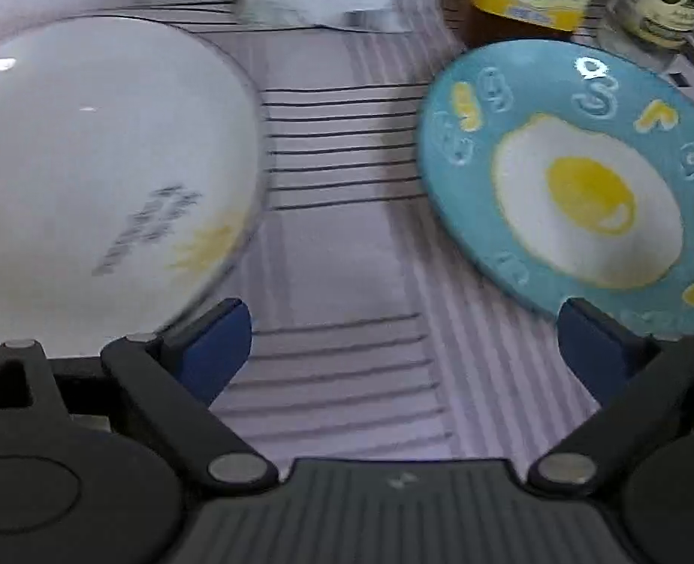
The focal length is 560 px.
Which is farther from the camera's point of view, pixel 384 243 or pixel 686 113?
pixel 686 113

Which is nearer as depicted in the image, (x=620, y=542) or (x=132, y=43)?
(x=620, y=542)

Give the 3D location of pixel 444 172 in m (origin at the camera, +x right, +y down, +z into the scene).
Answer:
(0.047, -0.053, 0.266)

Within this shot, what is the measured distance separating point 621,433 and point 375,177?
228 mm

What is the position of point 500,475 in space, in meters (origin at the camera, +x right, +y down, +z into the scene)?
(0.018, 0.024, 0.063)

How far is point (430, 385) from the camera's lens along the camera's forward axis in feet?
0.766

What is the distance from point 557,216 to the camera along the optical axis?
287mm

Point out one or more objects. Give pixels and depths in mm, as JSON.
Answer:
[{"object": "large white plate", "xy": [68, 177], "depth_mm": 227}]

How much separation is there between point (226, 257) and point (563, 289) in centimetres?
15.6

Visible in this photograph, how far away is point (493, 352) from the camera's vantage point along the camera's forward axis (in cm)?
24.5

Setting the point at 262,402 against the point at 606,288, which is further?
the point at 606,288

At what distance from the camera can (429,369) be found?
237mm

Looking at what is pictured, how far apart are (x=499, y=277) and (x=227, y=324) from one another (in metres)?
0.144

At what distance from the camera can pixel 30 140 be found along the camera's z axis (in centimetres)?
23.1

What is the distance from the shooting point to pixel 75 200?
0.223 meters

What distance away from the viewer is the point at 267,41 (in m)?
0.318

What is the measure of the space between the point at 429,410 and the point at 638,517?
7.00 inches

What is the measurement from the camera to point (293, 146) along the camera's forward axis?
0.929ft
